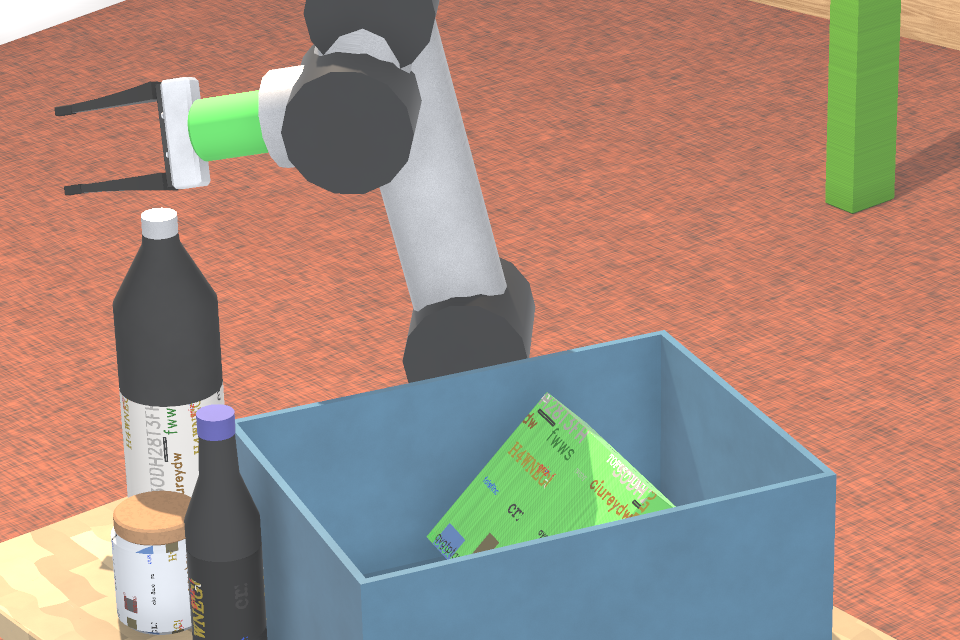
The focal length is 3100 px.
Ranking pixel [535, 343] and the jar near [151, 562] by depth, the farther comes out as pixel [535, 343].
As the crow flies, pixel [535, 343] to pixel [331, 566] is 2.3 m.
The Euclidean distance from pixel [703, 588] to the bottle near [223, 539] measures 0.4 m.
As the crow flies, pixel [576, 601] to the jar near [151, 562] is 0.4 m.
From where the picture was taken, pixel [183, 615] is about 2.6 m away.
